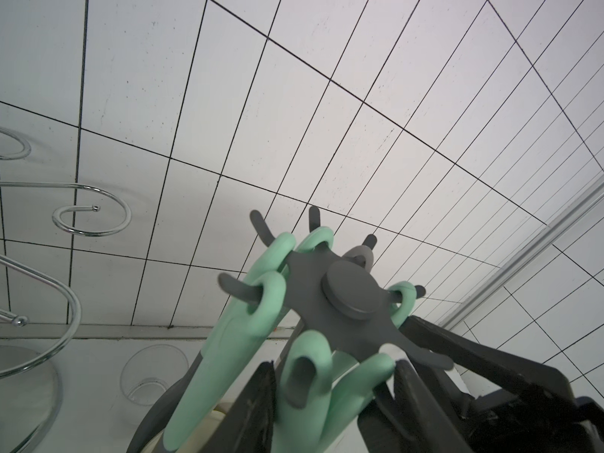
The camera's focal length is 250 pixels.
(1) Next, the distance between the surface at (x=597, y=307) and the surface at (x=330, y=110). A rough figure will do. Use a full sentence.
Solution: Going straight from the surface at (x=597, y=307) to the surface at (x=330, y=110) covers 72 centimeters.
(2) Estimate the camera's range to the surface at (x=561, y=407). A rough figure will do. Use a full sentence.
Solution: Looking through the camera, the surface at (x=561, y=407) is about 10 centimeters away.
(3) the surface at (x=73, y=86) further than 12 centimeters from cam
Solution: Yep.
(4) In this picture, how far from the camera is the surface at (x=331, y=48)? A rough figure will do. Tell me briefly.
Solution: The scene depth at the surface at (x=331, y=48) is 29 centimeters.
